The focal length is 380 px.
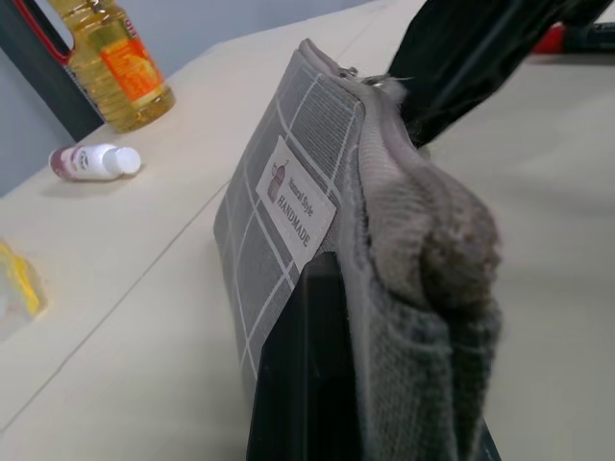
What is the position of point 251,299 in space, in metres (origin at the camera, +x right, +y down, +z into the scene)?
(-0.022, 0.025, 0.146)

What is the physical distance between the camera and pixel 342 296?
0.234 feet

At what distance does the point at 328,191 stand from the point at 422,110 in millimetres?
35

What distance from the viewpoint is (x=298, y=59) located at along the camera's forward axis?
0.157 metres

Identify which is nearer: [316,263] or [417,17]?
[316,263]

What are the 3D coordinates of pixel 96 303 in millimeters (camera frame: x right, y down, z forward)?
(-139, 46, 248)

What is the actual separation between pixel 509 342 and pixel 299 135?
4.16 inches

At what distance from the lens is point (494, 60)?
0.098 m

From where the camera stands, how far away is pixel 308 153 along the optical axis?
0.130 m

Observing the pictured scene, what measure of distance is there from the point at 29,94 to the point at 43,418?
0.840 metres

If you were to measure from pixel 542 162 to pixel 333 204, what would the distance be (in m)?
0.146

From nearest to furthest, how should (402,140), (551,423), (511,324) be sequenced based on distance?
(402,140) < (551,423) < (511,324)

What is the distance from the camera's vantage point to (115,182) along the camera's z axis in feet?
1.303

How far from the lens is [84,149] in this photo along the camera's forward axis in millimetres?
394

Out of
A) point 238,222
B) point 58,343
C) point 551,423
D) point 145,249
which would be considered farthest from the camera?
point 145,249

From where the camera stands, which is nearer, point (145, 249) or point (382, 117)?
point (382, 117)

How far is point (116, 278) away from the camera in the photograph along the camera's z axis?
262 millimetres

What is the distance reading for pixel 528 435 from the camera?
11.1cm

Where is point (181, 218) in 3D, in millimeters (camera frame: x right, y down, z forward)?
(-98, -12, 293)

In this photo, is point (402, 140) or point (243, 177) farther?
point (243, 177)

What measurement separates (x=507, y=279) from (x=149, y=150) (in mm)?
404

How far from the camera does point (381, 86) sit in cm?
11.2
